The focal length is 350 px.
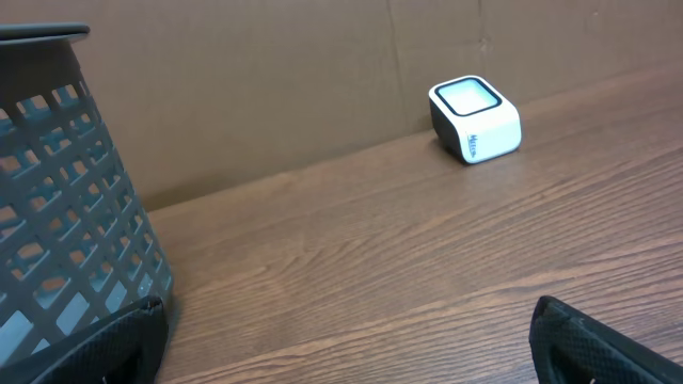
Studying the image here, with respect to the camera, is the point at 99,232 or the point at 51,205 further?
the point at 99,232

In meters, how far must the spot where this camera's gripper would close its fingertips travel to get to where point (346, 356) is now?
0.208

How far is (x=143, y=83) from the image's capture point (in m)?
0.553

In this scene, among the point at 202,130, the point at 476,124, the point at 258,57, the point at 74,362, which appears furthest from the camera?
the point at 202,130

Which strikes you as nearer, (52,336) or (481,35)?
(52,336)

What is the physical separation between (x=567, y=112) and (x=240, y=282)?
546mm

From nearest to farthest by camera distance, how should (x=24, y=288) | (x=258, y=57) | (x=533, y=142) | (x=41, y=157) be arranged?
(x=24, y=288)
(x=41, y=157)
(x=533, y=142)
(x=258, y=57)

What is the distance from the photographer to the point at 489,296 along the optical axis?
29.3cm

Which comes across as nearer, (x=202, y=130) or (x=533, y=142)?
(x=533, y=142)

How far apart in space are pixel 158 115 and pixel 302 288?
415 mm

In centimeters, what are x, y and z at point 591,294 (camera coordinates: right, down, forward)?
(19.5, 8.0, 26.9)

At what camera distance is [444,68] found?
588 millimetres

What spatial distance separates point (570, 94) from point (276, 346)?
62.5cm

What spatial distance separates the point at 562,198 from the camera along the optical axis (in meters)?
0.375

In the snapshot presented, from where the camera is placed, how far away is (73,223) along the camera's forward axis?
237 mm

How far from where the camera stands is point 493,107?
1.546 feet

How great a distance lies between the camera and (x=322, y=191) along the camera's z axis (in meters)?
0.529

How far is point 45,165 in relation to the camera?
0.221 m

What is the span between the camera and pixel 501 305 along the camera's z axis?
0.925 ft

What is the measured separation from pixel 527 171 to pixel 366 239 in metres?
0.224

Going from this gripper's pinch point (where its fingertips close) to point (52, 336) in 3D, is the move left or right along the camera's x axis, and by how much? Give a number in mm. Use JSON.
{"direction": "left", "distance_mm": 170}

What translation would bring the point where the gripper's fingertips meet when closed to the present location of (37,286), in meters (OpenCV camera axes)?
(-0.176, 0.020, 0.103)

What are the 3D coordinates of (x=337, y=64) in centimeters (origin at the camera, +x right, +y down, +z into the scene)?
(-0.9, -21.1, 56.8)

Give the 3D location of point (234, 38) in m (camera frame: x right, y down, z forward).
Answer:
(-0.169, -0.240, 0.536)

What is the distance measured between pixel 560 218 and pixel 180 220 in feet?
1.761

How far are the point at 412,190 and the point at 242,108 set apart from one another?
12.63 inches

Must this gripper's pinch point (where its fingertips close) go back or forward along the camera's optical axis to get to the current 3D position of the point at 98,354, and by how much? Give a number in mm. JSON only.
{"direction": "back", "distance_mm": 25}
